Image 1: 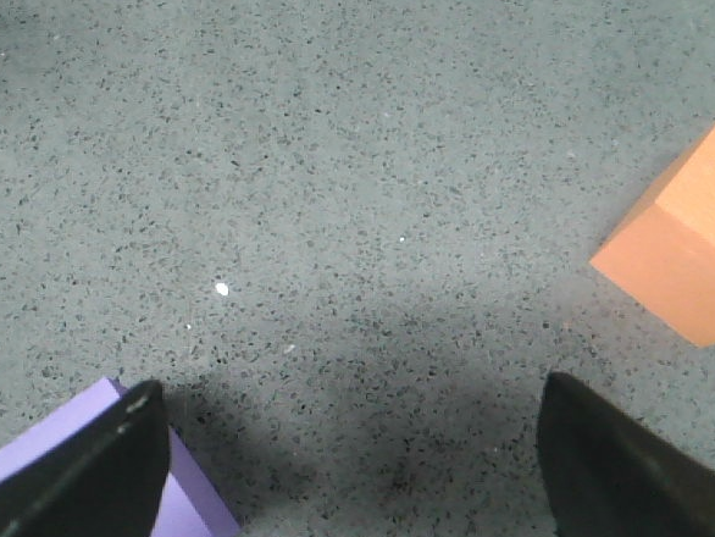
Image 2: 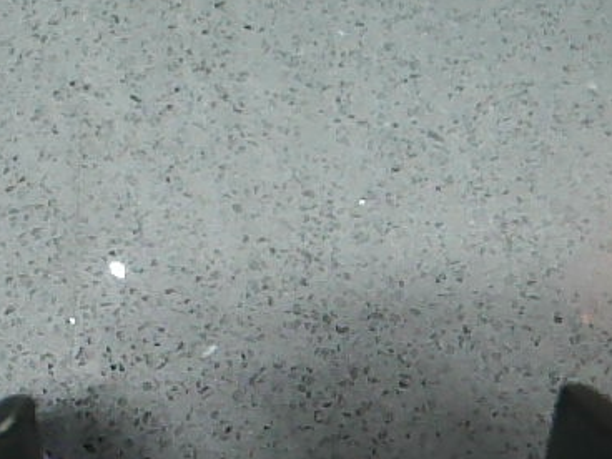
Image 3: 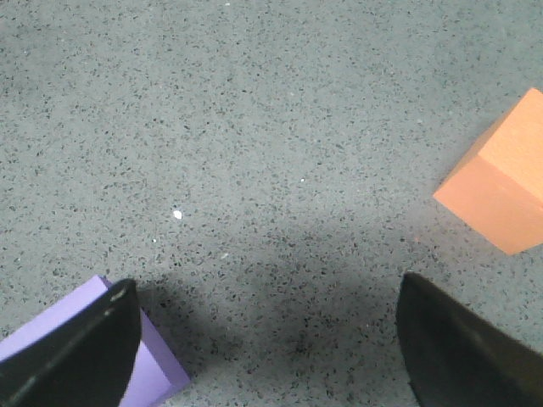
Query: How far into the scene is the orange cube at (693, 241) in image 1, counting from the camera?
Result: Around 21.9 cm
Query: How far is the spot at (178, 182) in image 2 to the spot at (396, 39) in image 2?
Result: Around 9.7 cm
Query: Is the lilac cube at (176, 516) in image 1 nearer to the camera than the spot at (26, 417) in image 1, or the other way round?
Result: The lilac cube at (176, 516) in image 1
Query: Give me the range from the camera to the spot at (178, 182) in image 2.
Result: Around 27.5 cm
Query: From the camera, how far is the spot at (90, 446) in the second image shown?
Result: Around 24.2 cm
